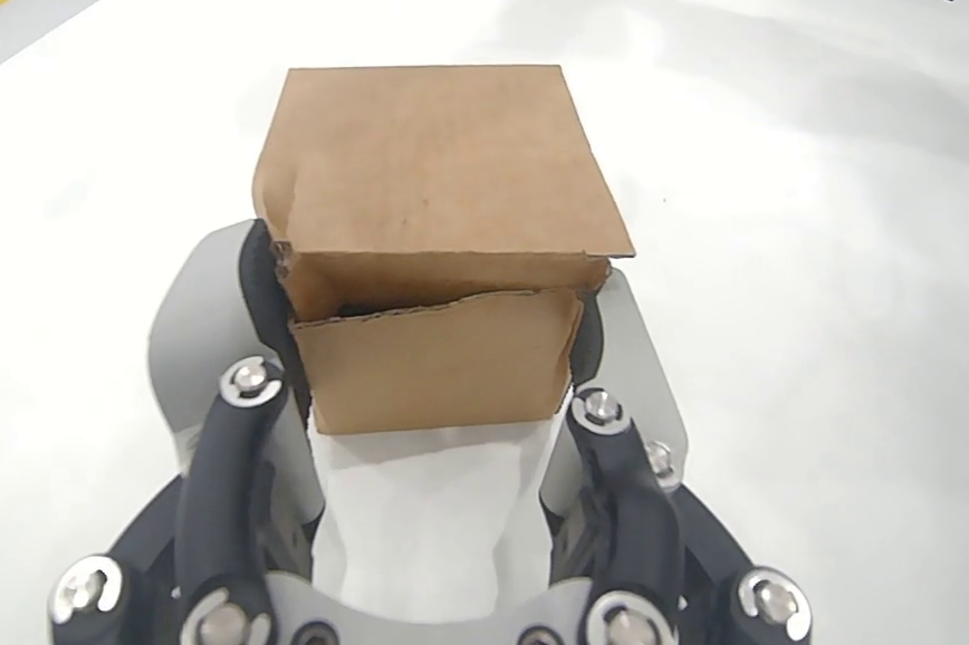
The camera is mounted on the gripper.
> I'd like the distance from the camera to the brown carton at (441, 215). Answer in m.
About 0.114 meters
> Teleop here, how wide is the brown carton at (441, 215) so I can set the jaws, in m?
About 0.073 meters
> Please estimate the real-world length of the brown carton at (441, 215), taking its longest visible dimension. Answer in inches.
About 4.3 inches
